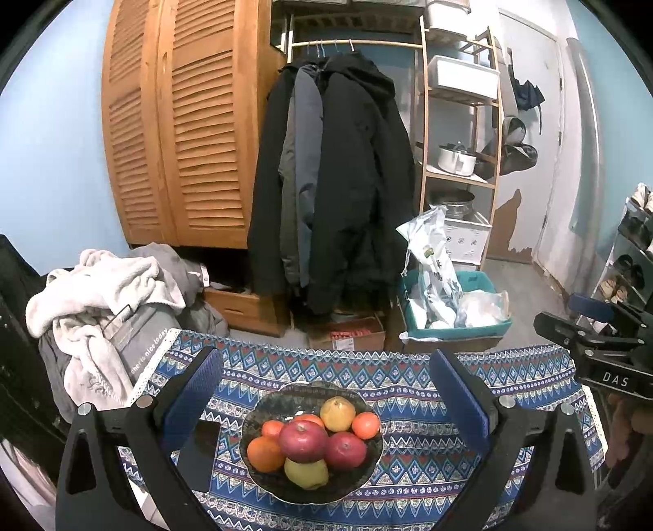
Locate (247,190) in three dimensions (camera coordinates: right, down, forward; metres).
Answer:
(-0.234, -0.258, 0.702)

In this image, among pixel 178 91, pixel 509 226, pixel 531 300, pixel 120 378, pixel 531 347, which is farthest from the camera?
pixel 509 226

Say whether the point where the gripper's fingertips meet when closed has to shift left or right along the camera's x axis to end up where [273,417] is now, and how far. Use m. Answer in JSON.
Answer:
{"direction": "left", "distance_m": 0.098}

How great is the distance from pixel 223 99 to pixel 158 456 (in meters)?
0.793

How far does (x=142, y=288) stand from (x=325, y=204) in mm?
502

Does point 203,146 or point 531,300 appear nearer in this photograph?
point 203,146

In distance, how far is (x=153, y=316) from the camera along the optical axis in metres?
0.517

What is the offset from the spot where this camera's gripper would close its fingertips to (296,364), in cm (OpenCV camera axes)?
(-6.1, 15.8, 38.7)

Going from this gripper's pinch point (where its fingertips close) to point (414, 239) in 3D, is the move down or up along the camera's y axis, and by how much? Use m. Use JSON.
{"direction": "up", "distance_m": 0.130}

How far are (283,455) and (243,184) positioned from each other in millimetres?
698

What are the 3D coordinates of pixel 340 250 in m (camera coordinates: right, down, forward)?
(0.042, -0.063, 0.644)

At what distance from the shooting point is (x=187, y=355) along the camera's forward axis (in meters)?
0.506

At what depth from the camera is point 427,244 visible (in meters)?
0.631

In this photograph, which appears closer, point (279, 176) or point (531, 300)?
point (279, 176)

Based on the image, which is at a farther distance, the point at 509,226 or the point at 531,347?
the point at 509,226

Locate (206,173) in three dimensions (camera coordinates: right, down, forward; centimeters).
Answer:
(-37.8, -32.7, 69.1)

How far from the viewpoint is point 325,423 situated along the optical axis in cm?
37.2

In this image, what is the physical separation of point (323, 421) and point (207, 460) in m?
0.234

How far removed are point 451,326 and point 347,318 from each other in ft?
1.442

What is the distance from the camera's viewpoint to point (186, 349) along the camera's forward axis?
517 mm

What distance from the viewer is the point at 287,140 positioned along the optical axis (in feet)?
1.910

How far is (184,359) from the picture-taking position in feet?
1.626

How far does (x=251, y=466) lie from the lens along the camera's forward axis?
301 mm

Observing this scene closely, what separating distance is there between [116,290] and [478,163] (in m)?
1.271

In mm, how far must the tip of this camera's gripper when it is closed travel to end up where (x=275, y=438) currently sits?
332

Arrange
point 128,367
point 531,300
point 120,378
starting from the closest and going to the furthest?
point 120,378, point 128,367, point 531,300

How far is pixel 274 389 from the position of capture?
19.00 inches
